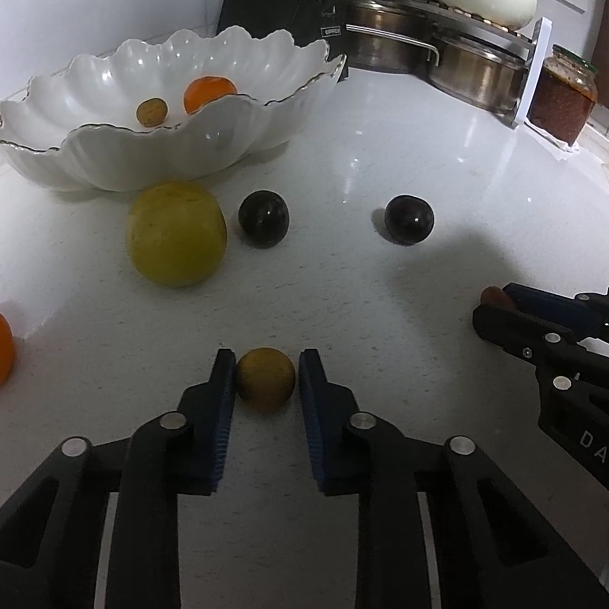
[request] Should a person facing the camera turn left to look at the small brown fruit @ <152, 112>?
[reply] No
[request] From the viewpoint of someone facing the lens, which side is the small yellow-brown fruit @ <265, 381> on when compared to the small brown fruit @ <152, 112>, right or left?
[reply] Left
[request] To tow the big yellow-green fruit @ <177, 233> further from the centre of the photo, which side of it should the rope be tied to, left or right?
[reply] Left
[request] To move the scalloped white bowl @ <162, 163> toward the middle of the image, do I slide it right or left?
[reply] Right
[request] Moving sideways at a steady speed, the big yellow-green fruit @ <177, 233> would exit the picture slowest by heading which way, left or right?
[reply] Right
